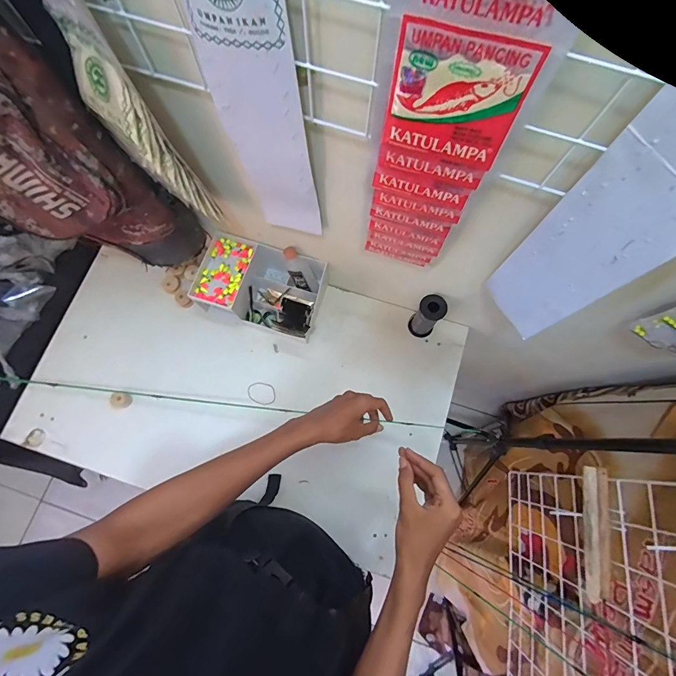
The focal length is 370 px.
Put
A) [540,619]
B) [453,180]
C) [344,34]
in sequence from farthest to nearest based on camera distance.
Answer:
[540,619] > [453,180] > [344,34]

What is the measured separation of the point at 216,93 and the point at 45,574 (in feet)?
1.439

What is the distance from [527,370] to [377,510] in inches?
25.27

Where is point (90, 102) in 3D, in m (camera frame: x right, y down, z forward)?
(-0.272, -0.260, 0.404)

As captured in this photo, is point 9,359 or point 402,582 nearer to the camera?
point 402,582

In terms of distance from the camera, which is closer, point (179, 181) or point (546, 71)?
point (546, 71)

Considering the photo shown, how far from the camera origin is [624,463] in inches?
27.35

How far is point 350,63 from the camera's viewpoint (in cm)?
31.7

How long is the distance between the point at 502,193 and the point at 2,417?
0.947 m

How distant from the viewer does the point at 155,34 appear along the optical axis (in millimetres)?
362

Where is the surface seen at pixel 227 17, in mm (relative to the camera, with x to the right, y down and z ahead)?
(-85, -245, 281)

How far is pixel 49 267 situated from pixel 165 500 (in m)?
0.653

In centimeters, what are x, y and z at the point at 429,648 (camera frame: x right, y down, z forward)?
(29.7, 100.5, 118.7)

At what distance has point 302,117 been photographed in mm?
365

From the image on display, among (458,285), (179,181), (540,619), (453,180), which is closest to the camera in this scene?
(453,180)

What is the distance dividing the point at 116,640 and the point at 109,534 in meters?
0.132

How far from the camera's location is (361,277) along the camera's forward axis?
28.71 inches

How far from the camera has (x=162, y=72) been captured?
0.393 meters

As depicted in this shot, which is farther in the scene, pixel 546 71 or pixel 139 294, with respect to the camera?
pixel 139 294

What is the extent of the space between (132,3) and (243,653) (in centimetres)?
55.4

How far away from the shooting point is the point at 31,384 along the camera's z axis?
0.725 meters

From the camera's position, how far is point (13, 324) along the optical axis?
0.755 metres

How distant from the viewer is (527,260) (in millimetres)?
434
